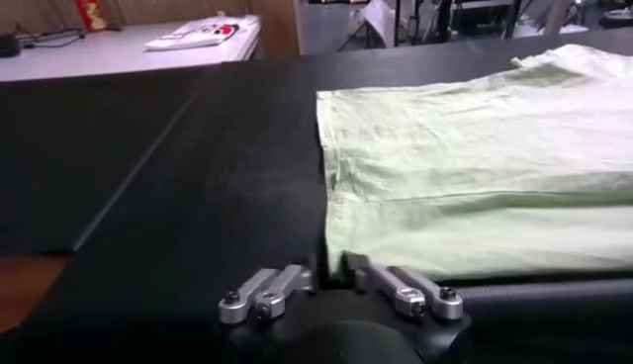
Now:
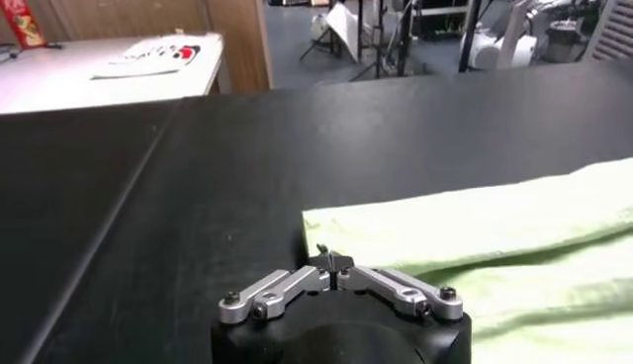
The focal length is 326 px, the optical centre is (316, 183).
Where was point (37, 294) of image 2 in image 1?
[101, 185]
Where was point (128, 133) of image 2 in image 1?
[173, 87]
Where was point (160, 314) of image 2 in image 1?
[194, 198]
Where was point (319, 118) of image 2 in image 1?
[342, 75]
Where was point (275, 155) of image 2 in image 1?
[299, 101]
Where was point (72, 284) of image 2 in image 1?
[127, 180]
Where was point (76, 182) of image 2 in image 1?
[131, 119]
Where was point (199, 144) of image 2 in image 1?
[233, 94]
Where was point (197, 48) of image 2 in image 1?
[236, 27]
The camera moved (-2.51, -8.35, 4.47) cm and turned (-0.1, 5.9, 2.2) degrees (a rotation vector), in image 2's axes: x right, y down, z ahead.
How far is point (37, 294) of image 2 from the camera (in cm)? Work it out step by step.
In image 1: (101, 185)
Lens distortion: small
Without the rotation = (101, 185) rotated by (0.1, -5.9, -2.2) degrees = (49, 194)
Parallax in y = 194 − 294 = -100 px
Pixels from centre = 194 − 183 = 11 px
Depth = (focal length × move down − pixels from centre × move ahead) / parallax = (326 × (-8.35) − 11 × 4.47) / (-100) = (-2722.1 − 49.17) / (-100) = -2771.27 / (-100) = 27.7 cm
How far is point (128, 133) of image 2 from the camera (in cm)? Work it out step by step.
In image 1: (173, 87)
Lens distortion: small
Without the rotation = (173, 87) rotated by (0.1, -5.9, -2.2) degrees = (127, 88)
Parallax in y = 88 − 133 = -45 px
Pixels from centre = 88 − 183 = -95 px
Depth = (focal length × move down − pixels from centre × move ahead) / parallax = (326 × (-8.35) − (-95) × 4.47) / (-45) = (-2722.1 − (-424.65)) / (-45) = -2297.45 / (-45) = 51.1 cm
